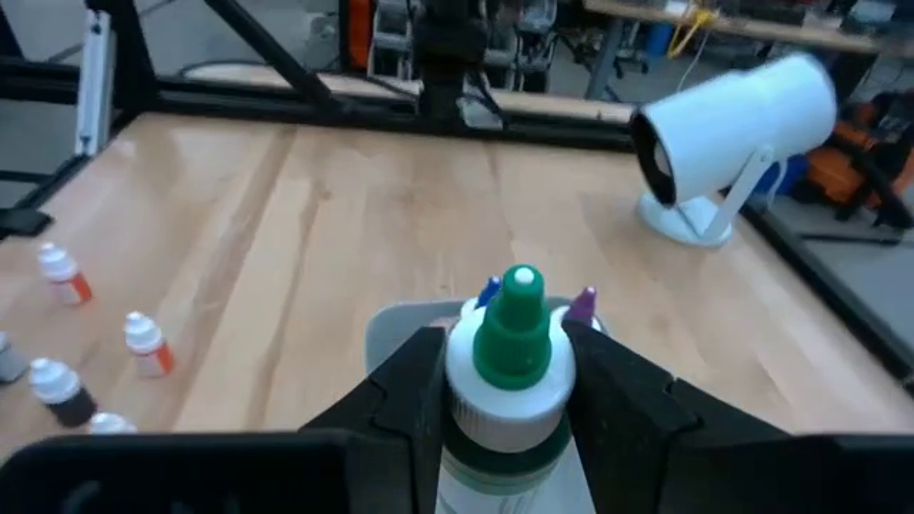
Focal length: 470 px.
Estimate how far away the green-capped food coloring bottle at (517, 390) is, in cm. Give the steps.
Actual size ~ 2.3 cm
Opposite edges: (451, 387), (569, 393)
Size in pixels = sqrt((569 - 451)**2 + (393 - 387)**2) = 118 px
Distance = focal length * actual size / size in pixels = 470 * 2.3 / 118 = 9.2 cm
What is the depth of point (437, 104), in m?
0.584
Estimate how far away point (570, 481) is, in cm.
26.7
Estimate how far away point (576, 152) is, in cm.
62.5
